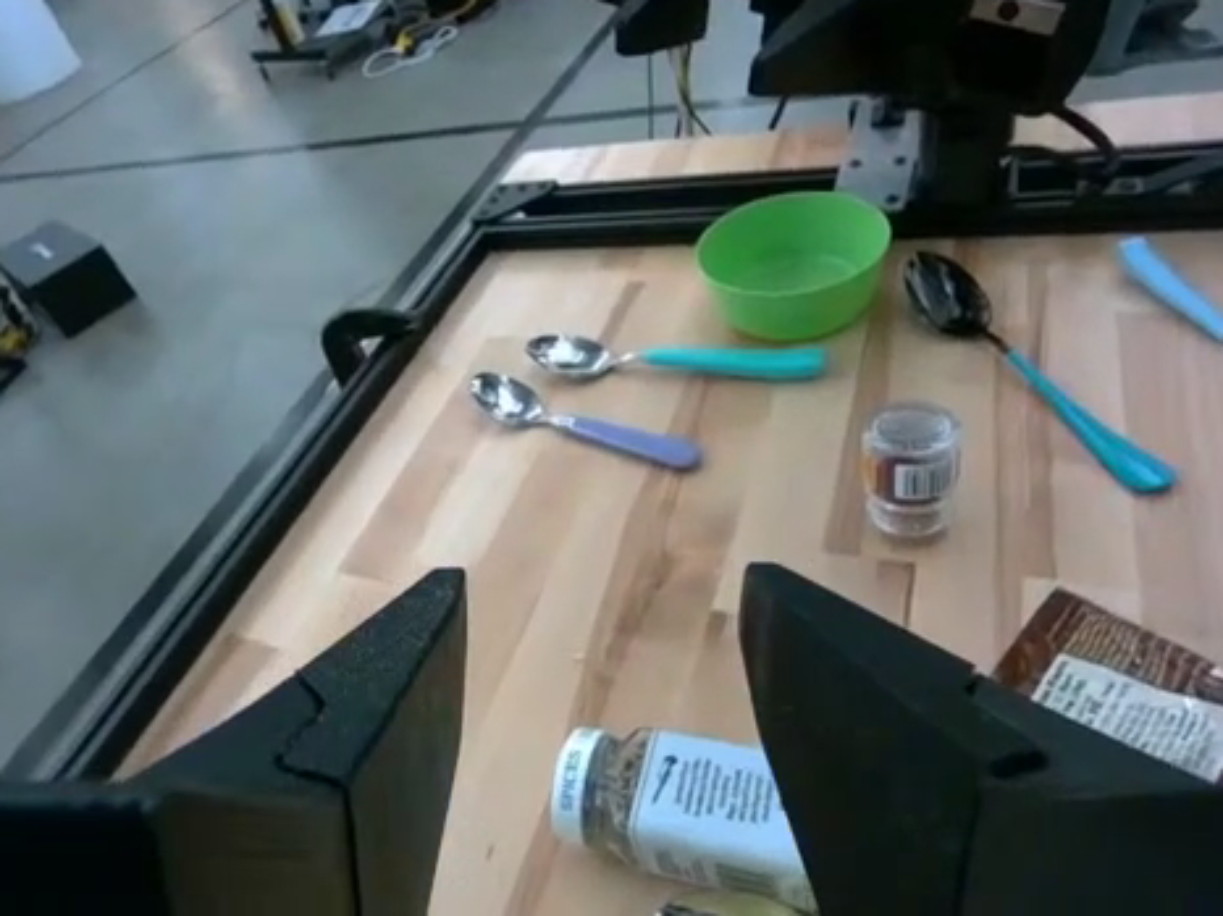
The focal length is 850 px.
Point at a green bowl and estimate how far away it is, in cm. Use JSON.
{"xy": [796, 261], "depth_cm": 56.8}
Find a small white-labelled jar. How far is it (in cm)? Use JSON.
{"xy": [691, 809], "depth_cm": 30.1}
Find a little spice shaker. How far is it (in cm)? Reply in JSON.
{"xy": [909, 465], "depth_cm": 37.6}
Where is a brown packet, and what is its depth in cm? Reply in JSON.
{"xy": [1163, 715], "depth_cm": 30.9}
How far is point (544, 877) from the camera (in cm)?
34.1
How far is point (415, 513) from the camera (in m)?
0.520
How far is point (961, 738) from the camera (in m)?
0.063
